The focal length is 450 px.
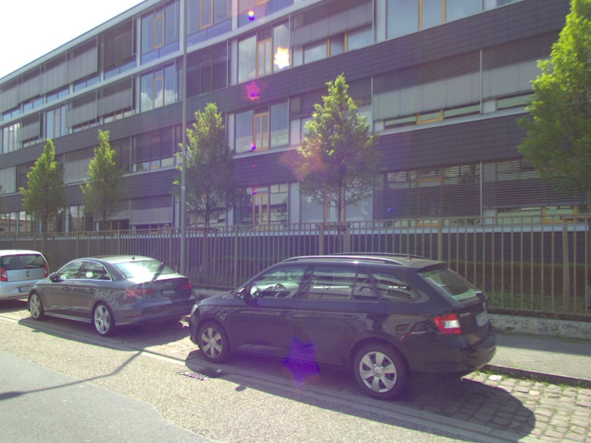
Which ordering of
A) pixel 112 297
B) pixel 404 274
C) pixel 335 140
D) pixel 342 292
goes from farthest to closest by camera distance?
pixel 335 140, pixel 112 297, pixel 342 292, pixel 404 274

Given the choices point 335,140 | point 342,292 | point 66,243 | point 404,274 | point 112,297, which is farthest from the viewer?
point 66,243

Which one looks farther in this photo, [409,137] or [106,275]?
[409,137]

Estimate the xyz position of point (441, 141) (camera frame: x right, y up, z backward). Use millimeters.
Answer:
(5211, 2783, -16996)

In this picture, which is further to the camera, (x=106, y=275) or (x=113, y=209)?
(x=113, y=209)

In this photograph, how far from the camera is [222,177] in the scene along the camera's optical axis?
1378 cm

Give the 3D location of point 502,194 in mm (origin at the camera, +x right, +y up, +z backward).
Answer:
(6936, 862, -16052)

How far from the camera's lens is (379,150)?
1091 centimetres

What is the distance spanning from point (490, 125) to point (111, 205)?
557 inches

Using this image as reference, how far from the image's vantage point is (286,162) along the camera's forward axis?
2064 centimetres

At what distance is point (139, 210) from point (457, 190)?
18.2 metres

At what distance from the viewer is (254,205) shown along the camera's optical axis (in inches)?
867

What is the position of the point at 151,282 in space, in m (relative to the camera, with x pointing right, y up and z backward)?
(-2.56, -1.06, -7.77)

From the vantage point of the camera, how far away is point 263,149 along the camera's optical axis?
21.5 m

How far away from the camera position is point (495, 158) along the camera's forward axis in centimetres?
1626

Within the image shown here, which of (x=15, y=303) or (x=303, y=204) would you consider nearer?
(x=15, y=303)

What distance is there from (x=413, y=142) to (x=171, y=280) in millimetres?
12221

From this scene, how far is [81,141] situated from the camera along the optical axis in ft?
100

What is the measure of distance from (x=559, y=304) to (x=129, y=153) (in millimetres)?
25442

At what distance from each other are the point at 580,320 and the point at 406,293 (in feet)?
13.5

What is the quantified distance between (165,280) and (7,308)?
5318mm

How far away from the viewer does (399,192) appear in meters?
17.9

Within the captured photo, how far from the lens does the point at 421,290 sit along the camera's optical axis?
4.75 m
